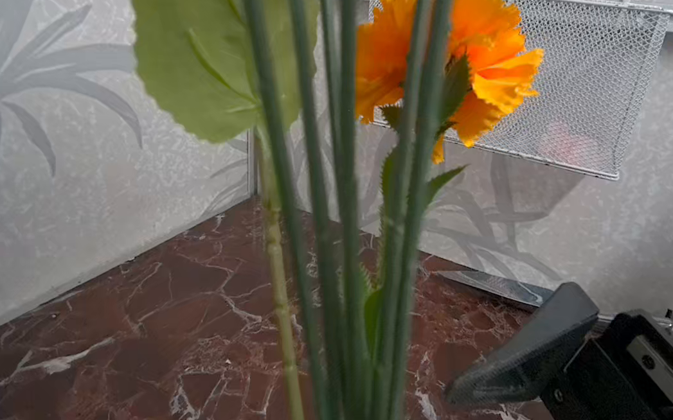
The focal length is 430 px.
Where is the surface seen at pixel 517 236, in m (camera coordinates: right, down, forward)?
(0.294, 0.039, 0.683)

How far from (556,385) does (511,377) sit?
0.04 meters

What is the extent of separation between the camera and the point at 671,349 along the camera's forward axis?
0.19m

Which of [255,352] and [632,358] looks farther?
[255,352]

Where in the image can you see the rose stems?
(348, 205)

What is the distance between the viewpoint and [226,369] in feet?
1.54

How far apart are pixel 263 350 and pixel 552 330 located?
1.205ft

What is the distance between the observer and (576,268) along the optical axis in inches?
25.71

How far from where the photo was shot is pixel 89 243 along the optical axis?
626mm

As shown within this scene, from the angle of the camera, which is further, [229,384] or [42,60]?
[42,60]

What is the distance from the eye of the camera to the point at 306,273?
0.218ft

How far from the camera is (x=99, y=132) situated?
1.964 feet

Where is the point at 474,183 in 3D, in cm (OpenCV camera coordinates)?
(22.7, -4.1, 69.1)

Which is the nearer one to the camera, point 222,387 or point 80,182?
point 222,387

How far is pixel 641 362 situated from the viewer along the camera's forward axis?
193 millimetres

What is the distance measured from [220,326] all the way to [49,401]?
16.8 cm

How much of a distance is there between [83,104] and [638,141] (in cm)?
73.4

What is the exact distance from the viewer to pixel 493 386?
0.645 ft
